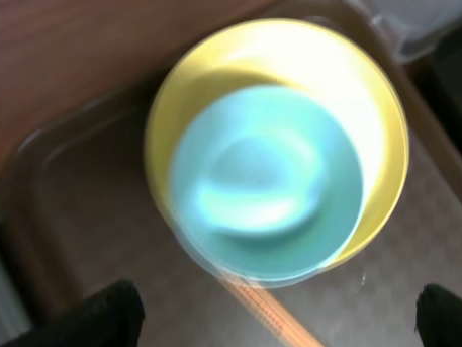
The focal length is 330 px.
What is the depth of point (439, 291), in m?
0.086
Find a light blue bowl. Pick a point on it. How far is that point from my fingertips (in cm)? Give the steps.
Where the fingertips would meet: at (276, 299), depth ~ 9.5 cm
Light blue bowl: at (267, 203), depth ~ 24.4 cm
Ahead = object depth - fingertip depth = 24.4 - 9.5 = 14.9 cm
Right of the fingertips ~ -0.8 cm
Down from the fingertips ~ -1.8 cm
Total distance = sqrt(ahead**2 + right**2 + down**2) = sqrt(14.9**2 + (-0.8)**2 + (-1.8)**2) = 15.0 cm
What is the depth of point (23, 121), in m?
0.242
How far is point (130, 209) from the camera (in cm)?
23.7
